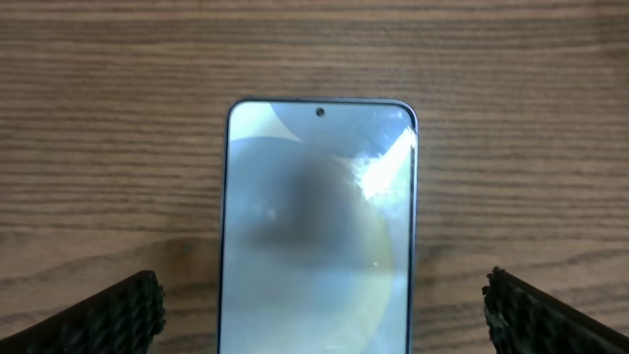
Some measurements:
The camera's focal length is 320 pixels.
the phone @ (317, 212) from fingertips, gripper axes (m; use signs: + is right and down and forward) = (0.00, -0.01, 0.03)
